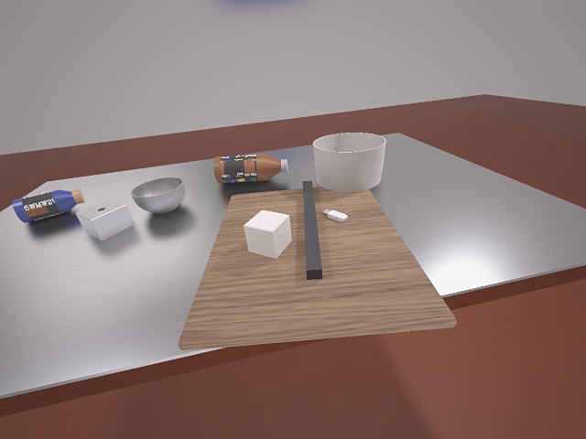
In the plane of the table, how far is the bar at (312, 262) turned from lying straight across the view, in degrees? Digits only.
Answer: 89
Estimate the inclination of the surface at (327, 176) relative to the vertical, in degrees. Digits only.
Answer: 4
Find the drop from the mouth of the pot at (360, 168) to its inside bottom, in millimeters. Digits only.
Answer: 83
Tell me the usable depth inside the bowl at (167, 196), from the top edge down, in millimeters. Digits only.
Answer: 46
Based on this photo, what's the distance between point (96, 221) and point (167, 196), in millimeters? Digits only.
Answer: 119
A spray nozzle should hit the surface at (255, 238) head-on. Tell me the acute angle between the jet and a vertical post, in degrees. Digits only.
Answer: 90
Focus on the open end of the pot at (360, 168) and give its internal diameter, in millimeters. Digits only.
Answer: 147
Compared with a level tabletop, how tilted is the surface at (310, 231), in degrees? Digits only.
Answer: 0
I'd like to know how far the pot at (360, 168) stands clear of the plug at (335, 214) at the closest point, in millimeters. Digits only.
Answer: 90
